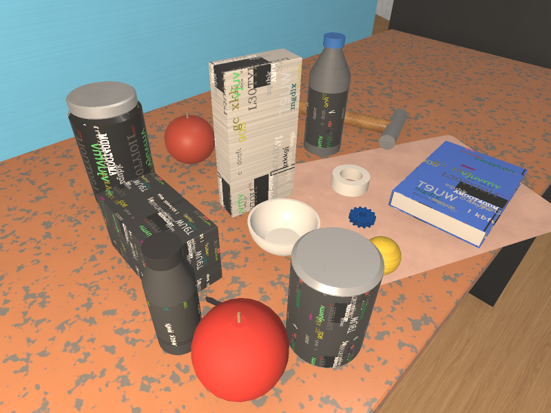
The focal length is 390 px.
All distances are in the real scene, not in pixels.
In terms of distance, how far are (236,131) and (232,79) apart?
0.193 ft

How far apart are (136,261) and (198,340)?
0.456 feet

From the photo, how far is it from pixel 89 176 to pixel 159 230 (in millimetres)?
175

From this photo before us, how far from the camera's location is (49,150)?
0.623 meters

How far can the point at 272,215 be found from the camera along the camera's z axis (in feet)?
1.605

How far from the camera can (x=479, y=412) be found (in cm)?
111.8

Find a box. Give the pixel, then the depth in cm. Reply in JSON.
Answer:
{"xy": [156, 213], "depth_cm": 39.5}

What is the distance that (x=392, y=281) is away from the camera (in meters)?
0.434

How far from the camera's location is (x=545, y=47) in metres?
0.966

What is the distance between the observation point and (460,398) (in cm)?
114.7

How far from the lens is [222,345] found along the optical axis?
11.48 inches

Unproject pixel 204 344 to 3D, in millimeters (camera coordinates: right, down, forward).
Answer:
(-54, 105, 298)

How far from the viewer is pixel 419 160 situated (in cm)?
62.9

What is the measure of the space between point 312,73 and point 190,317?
1.282 ft

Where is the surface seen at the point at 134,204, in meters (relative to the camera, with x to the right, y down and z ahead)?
(-0.145, -0.002, 0.404)

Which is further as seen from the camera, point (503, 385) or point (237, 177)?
point (503, 385)

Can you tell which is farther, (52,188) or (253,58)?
(52,188)

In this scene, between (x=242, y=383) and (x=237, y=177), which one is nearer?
(x=242, y=383)

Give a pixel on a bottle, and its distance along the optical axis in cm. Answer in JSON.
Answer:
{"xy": [170, 292], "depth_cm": 30.6}
